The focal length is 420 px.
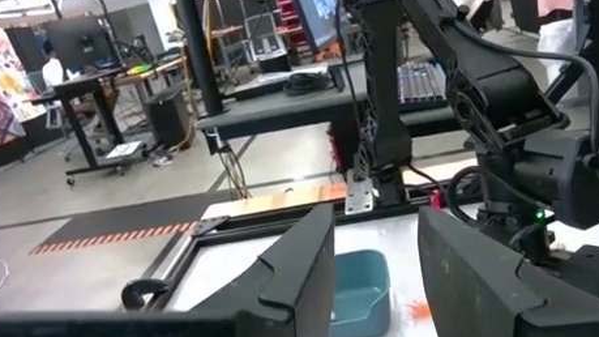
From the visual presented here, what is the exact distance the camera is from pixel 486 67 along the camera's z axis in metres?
0.391

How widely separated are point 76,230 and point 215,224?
2865 mm

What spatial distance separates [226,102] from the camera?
124.6 centimetres

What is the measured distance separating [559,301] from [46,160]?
20.624ft

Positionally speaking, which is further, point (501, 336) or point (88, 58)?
point (88, 58)

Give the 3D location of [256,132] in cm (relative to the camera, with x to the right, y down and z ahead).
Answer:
(-10.8, -9.3, 109.9)

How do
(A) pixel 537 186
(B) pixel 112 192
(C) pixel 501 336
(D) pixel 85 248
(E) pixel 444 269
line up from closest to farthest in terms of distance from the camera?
(C) pixel 501 336, (E) pixel 444 269, (A) pixel 537 186, (D) pixel 85 248, (B) pixel 112 192

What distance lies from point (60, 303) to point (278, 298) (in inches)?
108.65

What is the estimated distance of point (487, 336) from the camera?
6.6 centimetres

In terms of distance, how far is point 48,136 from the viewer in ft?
19.447

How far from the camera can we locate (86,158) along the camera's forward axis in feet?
14.474

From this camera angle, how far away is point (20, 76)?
5.675 m

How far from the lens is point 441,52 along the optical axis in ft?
1.411

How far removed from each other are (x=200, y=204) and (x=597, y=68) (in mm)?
2849

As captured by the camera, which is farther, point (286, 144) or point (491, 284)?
point (286, 144)

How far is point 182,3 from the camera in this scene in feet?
3.498

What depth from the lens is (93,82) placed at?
4129 mm

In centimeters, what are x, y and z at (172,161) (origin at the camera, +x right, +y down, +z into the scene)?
(-121.6, -7.4, 423.6)

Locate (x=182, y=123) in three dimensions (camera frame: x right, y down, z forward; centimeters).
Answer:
(-117.8, -46.1, 440.0)

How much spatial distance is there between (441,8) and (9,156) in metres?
6.267

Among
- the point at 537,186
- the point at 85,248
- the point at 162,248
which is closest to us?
the point at 537,186

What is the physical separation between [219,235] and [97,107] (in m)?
4.061

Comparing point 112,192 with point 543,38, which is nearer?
point 543,38
